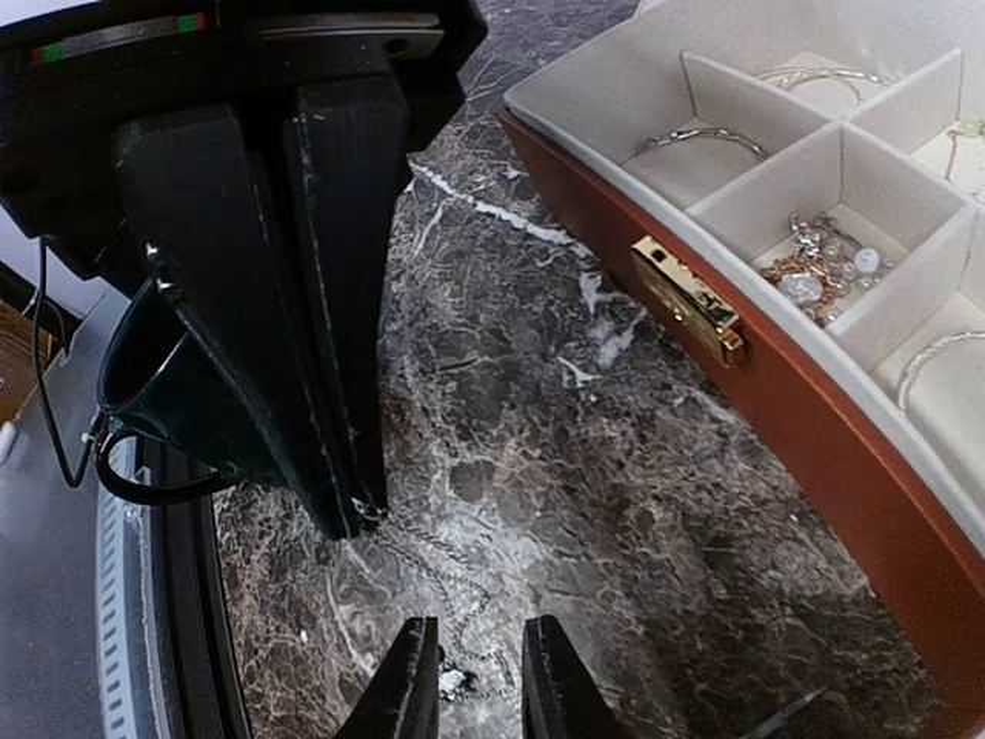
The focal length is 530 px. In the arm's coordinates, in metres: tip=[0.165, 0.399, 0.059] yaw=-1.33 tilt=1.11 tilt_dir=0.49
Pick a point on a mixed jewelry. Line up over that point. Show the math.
Mixed jewelry: pixel (828, 265)
Going straight down, the gripper lands at: (562, 652)
Offset right in the picture ≈ 0.104 m
Offset up in the picture ≈ 0.096 m
Picture right, in the arm's axes = (cos(yaw), sin(yaw)) = (cos(-1.33), sin(-1.33)) = (0.238, -0.971)
Picture up, in the arm's axes = (-sin(yaw), cos(yaw)) = (0.971, 0.238)
Move = offset right · picture right + offset up · picture up = 0.104 · (0.238, -0.971) + 0.096 · (0.971, 0.238) = (0.118, -0.078) m
Goal = tip + move = (0.165, 0.399) + (0.118, -0.078) = (0.283, 0.321) m
Length of the move = √(0.118² + (-0.078)²) = 0.141 m
Lined up to begin with (within 0.02 m)? 0.141 ≥ 0.02, so no
